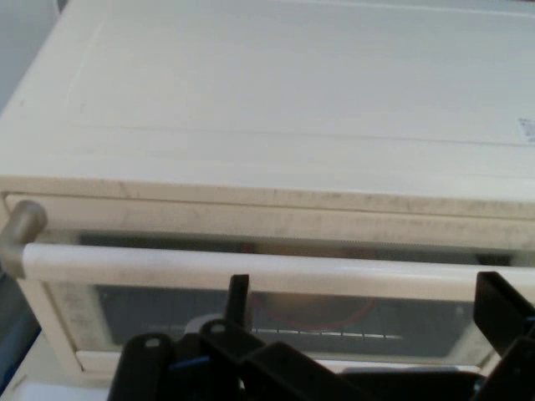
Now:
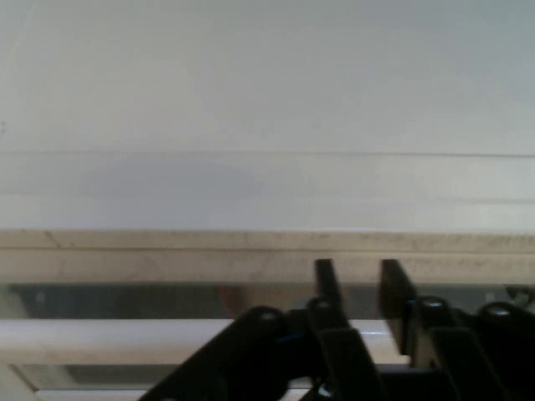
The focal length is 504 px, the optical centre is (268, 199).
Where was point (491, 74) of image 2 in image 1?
[477, 83]
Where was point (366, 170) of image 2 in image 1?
[371, 149]
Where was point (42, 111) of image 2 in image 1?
[113, 97]
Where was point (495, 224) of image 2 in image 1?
[473, 192]
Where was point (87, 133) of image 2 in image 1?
[149, 114]
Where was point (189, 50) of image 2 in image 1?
[229, 57]
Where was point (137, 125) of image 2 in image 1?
[188, 110]
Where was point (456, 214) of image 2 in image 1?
[442, 183]
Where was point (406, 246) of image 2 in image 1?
[402, 207]
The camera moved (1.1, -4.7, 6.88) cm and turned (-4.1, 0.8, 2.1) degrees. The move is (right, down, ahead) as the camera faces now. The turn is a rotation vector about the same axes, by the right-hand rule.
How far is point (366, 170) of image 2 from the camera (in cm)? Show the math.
Match in image 1: (371, 149)
Lens distortion: small
With the camera's turn undone = (371, 149) rotated by (4.1, -0.8, -2.1) degrees = (362, 109)
Shift in y = 109 - 170 = -61 px
Pixels from centre = 109 - 199 = -90 px
Depth = (focal length × move down - pixels from centre × move ahead) / shift = (504 × (-4.7) - (-90) × 6.88) / (-61) = (-2368.8 - (-619.2)) / (-61) = -1749.6 / (-61) = 28.7 cm
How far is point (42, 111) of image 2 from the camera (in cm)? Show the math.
Match in image 1: (113, 97)
Lens distortion: small
With the camera's turn undone = (113, 97) rotated by (4.1, -0.8, -2.1) degrees = (98, 64)
Shift in x = 98 - 42 = 56 px
Pixels from centre = 98 - 268 = -170 px
Depth = (focal length × move right - pixels from centre × move ahead) / shift = (504 × 1.1 - (-170) × 6.88) / 56 = (554.4 - (-1169.6)) / 56 = 1724 / 56 = 30.8 cm
